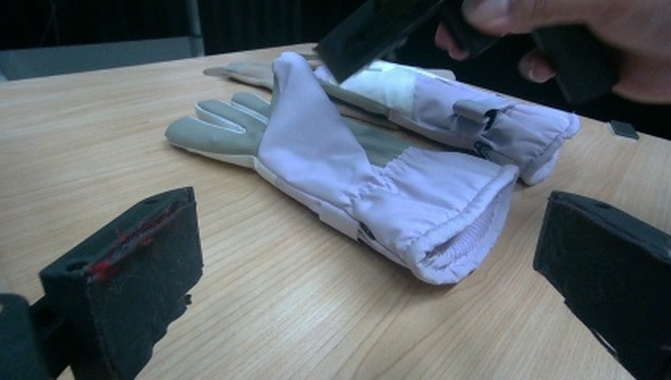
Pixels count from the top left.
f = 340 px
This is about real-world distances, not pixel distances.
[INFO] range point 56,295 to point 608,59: 23.3 cm
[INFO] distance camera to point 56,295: 5.4 cm
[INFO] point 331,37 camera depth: 17.8 cm
